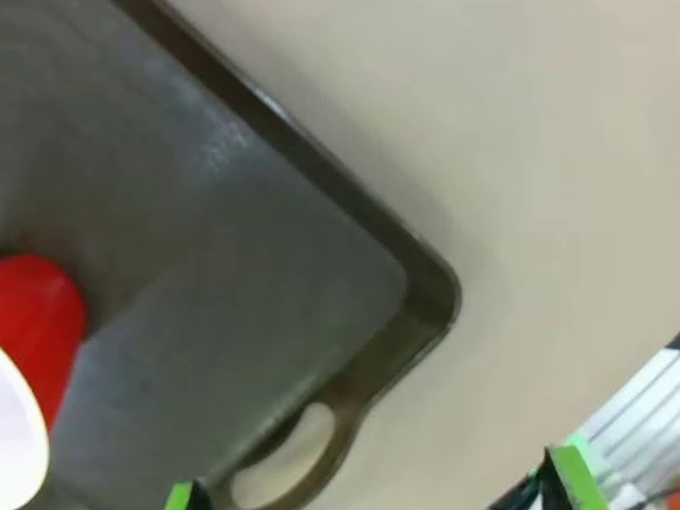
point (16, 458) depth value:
235 mm
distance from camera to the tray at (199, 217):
292 mm
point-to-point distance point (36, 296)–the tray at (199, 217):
88 mm
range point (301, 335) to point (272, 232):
57 mm
